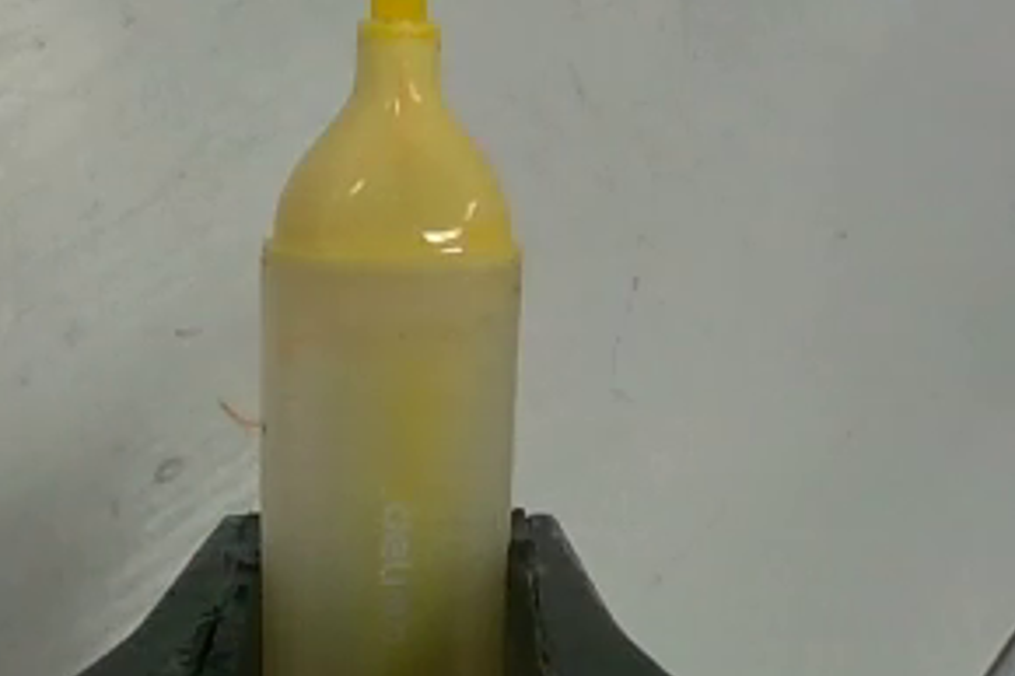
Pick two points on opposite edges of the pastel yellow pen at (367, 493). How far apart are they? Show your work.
Actual span ≈ 2.3 cm
Edges: (264, 493), (509, 493)
Span in pixels = 509 - 264 = 245 px
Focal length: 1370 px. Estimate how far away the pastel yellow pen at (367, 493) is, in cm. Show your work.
Depth = focal length × actual span / span in pixels = 1370 × 2.3 / 245 = 12.9 cm
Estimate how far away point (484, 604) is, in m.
0.128
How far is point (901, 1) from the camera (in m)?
0.317
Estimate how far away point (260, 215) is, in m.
0.226
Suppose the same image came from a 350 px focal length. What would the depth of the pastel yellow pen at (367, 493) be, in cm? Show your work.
Depth = focal length × actual span / span in pixels = 350 × 2.3 / 245 = 3.3 cm
